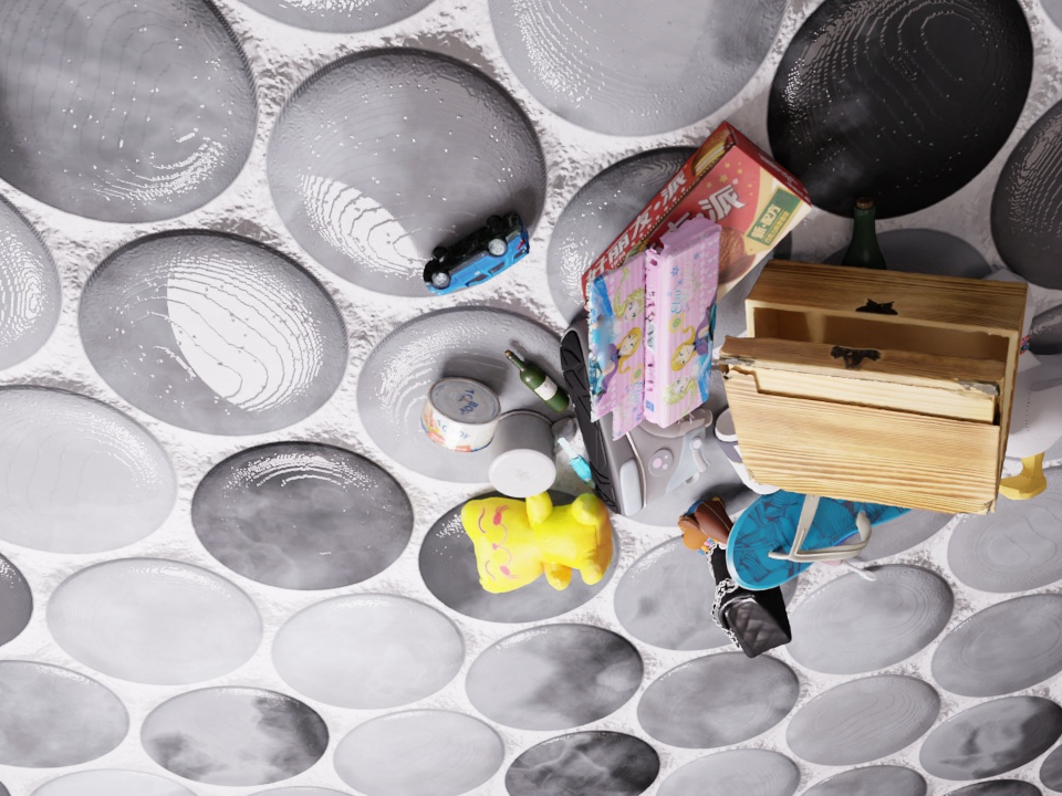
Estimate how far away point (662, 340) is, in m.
1.005
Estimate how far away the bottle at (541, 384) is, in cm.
117.0
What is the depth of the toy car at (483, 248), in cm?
104.0
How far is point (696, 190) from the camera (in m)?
1.030
